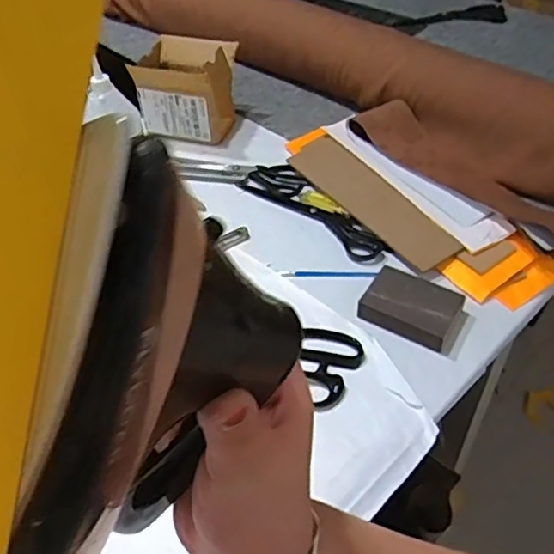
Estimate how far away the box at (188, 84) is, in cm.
89.0
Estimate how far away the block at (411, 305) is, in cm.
63.1
